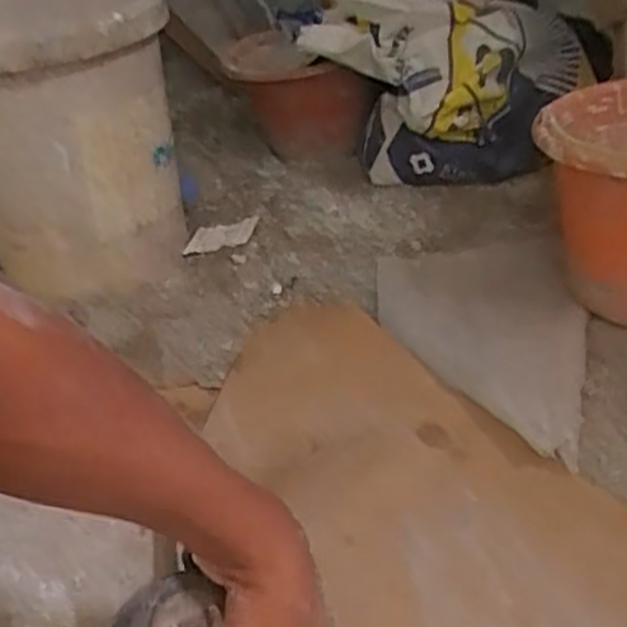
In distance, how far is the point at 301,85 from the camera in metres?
1.134

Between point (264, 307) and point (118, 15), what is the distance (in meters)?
0.330

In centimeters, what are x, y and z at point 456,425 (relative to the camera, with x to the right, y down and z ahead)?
(12.2, 9.6, 67.6)

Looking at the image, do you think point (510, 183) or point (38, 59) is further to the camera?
point (510, 183)

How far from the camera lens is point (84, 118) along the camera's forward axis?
0.840m

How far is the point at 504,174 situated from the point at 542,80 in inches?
5.06

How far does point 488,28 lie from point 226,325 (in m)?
0.474

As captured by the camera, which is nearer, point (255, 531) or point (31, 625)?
point (255, 531)

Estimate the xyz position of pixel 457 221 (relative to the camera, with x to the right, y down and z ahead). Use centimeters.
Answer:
(18.2, -11.6, 100.5)

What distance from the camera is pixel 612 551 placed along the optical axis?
1.832ft

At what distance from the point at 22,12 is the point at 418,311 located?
1.573ft

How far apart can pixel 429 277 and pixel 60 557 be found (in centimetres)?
49.6

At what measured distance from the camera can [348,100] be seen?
111.4 centimetres

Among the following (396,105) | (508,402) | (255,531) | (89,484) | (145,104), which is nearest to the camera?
(89,484)

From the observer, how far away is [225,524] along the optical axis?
0.399m

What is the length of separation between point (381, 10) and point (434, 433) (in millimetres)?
538

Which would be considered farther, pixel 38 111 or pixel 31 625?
pixel 38 111

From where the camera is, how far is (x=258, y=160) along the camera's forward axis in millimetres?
1262

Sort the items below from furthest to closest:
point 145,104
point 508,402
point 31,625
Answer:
point 145,104, point 508,402, point 31,625

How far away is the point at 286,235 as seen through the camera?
105.0 cm

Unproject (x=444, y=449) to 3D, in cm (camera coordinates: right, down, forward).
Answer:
(11.1, 11.5, 66.6)

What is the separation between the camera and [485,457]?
65.4cm

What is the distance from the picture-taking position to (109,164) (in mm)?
875
